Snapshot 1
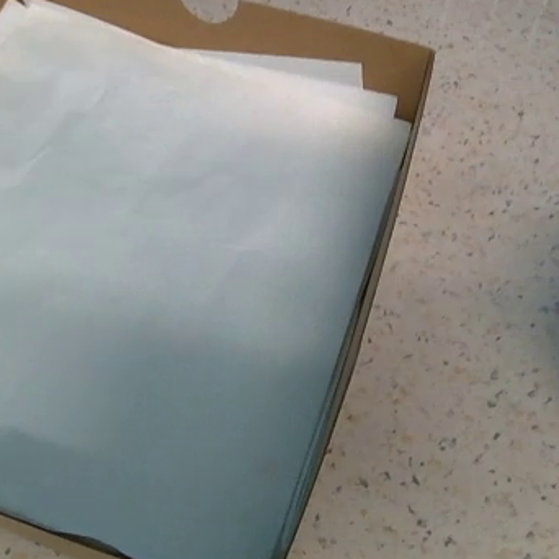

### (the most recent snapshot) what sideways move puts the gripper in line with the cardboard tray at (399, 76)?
Right by 48 millimetres.

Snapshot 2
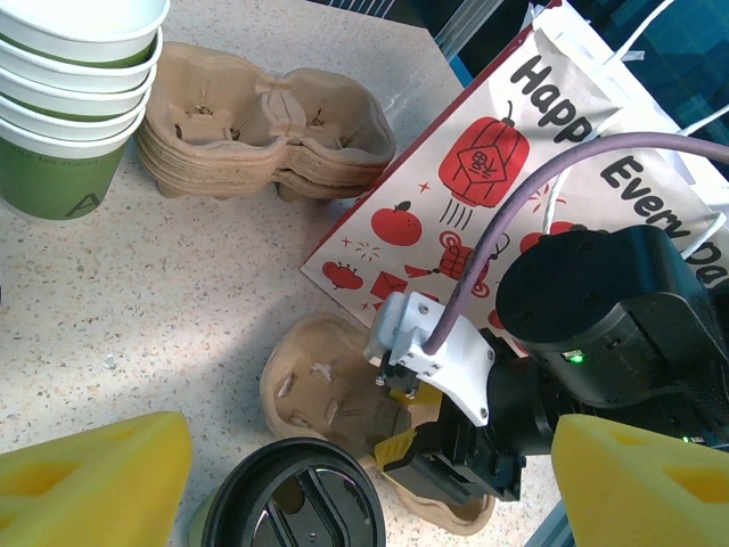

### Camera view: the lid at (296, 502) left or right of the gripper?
Left.

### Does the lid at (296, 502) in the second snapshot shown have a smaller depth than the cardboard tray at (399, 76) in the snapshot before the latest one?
Yes.

